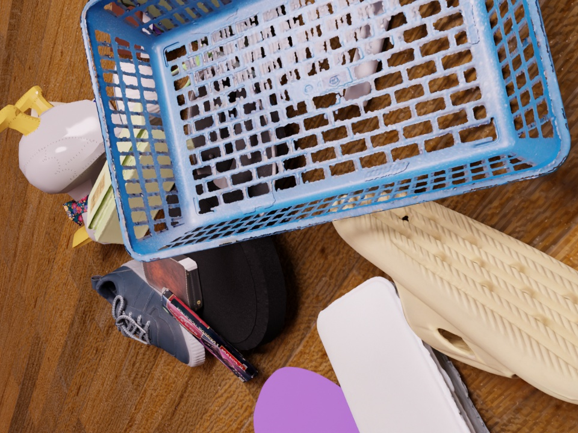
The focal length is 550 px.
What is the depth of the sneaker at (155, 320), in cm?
81.0
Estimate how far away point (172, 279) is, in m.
0.734
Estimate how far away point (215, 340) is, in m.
0.691
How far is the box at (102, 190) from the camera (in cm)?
72.1
